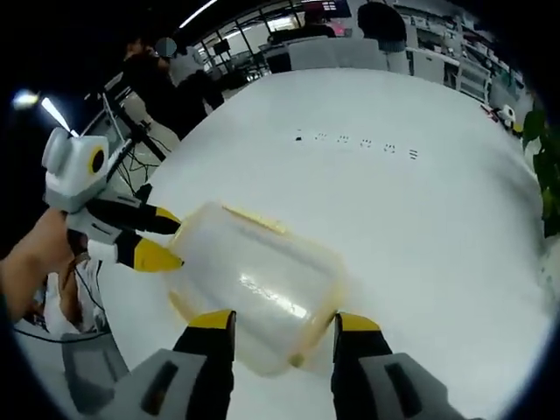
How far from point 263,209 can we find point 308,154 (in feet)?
0.413

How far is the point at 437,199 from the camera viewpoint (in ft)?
0.603

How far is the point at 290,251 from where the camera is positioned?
8.55 inches

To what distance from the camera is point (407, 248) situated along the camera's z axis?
0.174m

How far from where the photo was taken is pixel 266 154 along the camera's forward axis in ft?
1.101

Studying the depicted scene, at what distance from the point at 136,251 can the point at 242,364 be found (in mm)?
166

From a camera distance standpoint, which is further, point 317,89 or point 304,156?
point 317,89

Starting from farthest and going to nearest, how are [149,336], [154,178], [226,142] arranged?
[154,178]
[226,142]
[149,336]

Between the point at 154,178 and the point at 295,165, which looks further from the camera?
the point at 154,178

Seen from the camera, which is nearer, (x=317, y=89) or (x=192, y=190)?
(x=192, y=190)

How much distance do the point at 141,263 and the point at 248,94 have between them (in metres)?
0.768

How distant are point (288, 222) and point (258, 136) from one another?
0.825 ft

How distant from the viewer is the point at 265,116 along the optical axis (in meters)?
0.435

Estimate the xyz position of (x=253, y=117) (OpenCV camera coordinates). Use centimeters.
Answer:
(-8.0, -30.0, 45.7)

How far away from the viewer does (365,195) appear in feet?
0.738

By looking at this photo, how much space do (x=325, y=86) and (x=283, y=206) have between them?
483 mm

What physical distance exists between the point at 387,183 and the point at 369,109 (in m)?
0.232

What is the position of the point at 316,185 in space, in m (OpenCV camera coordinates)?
(0.050, -0.054, 0.259)

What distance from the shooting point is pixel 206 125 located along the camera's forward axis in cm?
56.7

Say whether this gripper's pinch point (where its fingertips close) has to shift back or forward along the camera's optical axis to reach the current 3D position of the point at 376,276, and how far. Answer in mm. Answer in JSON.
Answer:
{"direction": "forward", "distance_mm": 45}

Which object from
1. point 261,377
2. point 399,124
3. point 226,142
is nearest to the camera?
point 261,377

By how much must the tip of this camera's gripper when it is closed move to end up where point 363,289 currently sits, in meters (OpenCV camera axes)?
(0.075, 0.014, 0.044)

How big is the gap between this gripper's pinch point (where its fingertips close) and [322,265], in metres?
0.079

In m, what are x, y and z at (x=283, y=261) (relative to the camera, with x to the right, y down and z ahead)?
(0.003, 0.044, 0.212)

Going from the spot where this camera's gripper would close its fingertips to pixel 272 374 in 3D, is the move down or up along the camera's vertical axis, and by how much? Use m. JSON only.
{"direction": "down", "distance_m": 0.109}

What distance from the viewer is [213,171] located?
369mm

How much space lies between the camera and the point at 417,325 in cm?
12.9
